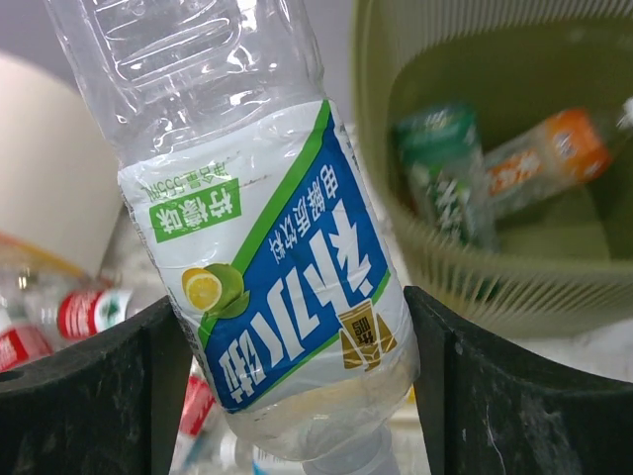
Q1. Length of the straight line joining the spot at x=612, y=375 and the spot at x=41, y=331, in inches?
A1. 24.3

Q2. Length of the straight line joining the spot at x=240, y=223 and the spot at x=123, y=428, in inches?
A2. 2.0

Q3. Length of the straight line joining the spot at x=549, y=29 and the spot at x=601, y=355, in inches?
A3. 11.9

Q4. I'd like the distance from the camera to the spot at x=240, y=223. Report lengths in inches.
A4. 4.0

